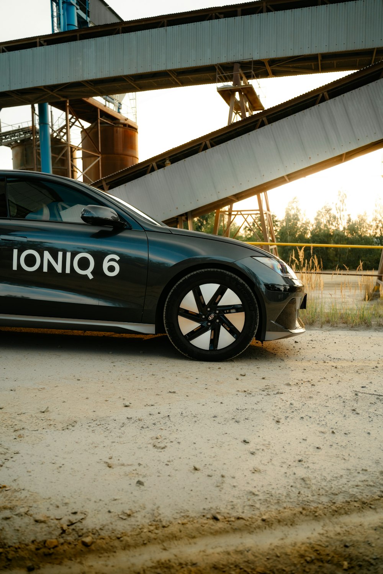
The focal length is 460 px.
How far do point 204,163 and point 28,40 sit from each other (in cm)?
1143

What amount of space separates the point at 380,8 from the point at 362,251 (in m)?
8.46

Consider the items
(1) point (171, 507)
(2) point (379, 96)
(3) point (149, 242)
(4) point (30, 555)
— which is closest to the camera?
(4) point (30, 555)

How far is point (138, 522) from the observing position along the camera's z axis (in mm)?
1569

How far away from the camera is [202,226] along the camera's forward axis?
5978 cm

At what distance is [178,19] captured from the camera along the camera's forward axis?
17.8 m

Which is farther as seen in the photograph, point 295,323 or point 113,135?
point 113,135

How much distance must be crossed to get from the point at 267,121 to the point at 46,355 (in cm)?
1182

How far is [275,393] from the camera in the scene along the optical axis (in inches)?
122

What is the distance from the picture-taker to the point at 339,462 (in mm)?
2064

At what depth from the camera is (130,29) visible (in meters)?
18.5

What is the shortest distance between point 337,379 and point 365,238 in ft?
129

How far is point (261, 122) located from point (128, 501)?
45.0 feet

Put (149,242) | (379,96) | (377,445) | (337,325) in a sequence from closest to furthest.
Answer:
(377,445) → (149,242) → (337,325) → (379,96)

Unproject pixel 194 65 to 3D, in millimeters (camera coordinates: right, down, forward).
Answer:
(107, -8300, 17328)

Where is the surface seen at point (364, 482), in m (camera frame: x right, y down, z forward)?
(0.70, 0.79, 1.88)

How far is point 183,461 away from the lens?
6.71 feet

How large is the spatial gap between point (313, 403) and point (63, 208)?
2723 millimetres

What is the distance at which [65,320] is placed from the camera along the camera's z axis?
13.0 feet

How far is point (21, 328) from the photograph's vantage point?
5574 mm

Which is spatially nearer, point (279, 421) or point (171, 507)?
point (171, 507)

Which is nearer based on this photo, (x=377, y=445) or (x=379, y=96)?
(x=377, y=445)

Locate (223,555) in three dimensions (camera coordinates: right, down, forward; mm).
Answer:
(96, 821, 1413)
